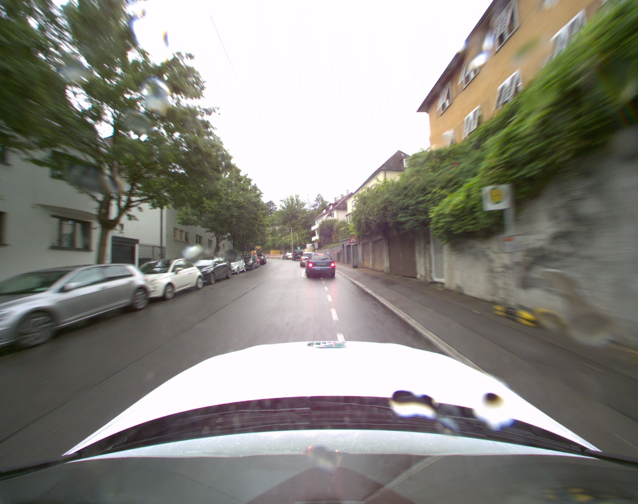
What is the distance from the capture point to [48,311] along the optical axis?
4.74 meters

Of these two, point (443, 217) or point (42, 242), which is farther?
point (42, 242)

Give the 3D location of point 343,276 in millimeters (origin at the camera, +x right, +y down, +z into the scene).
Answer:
(1190, 1525, 14236)

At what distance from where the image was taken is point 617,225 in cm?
336

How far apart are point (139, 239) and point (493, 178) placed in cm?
2287

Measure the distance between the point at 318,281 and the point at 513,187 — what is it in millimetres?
8748

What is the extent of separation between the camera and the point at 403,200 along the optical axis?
360 inches

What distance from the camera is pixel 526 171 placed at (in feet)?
14.5

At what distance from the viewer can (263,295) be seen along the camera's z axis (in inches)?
329

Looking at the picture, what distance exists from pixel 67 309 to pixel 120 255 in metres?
12.1

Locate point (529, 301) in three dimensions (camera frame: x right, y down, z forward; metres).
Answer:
(4.15, 1.02, 4.81)

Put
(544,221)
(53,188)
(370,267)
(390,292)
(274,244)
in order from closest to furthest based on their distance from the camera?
(544,221) < (390,292) < (53,188) < (370,267) < (274,244)

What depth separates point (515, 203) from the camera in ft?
16.3

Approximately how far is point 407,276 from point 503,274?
6.09 meters

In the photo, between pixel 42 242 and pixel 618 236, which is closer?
pixel 618 236

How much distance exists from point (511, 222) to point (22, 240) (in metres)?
16.5

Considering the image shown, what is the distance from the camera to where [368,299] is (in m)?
7.40

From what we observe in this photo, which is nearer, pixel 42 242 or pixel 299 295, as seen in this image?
pixel 299 295

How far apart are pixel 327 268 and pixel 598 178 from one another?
35.9ft

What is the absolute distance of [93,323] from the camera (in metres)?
5.97

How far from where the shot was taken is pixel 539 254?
14.9ft

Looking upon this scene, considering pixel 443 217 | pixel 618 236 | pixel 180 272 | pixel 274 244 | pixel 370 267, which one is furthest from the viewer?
pixel 274 244

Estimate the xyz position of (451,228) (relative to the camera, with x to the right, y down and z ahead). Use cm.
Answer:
(358, -62, 669)
